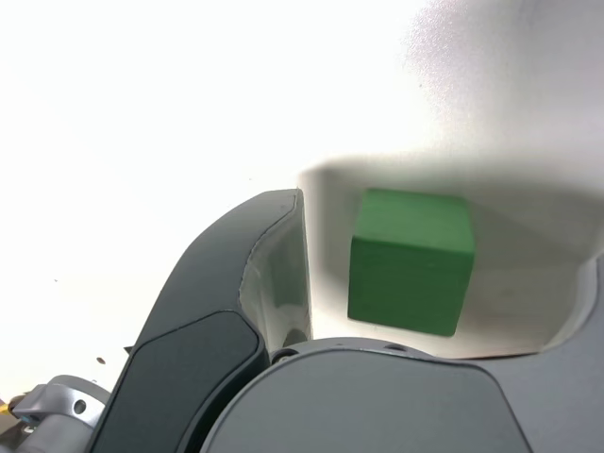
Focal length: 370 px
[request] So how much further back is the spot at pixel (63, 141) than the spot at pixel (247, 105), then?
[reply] 1.6 inches
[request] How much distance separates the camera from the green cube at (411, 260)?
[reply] 4.9 inches
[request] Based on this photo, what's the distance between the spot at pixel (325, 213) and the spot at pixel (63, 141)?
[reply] 5.7 inches
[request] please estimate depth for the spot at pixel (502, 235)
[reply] 6.0 inches
